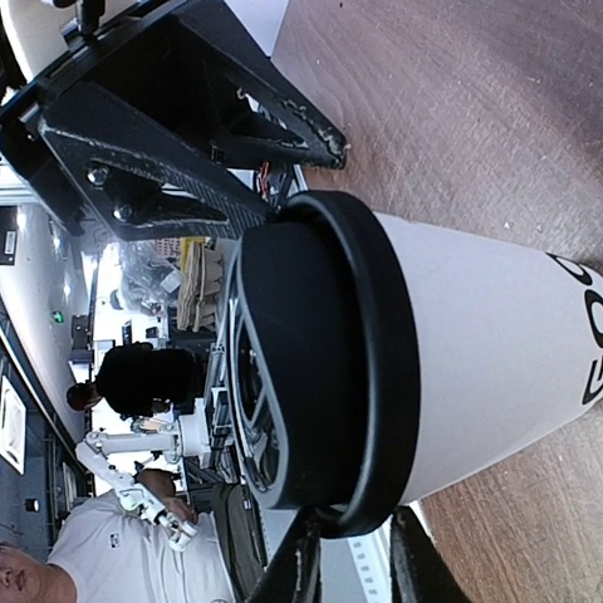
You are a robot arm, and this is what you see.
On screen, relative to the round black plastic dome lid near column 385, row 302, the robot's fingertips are lower.
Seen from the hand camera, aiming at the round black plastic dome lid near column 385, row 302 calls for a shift up.
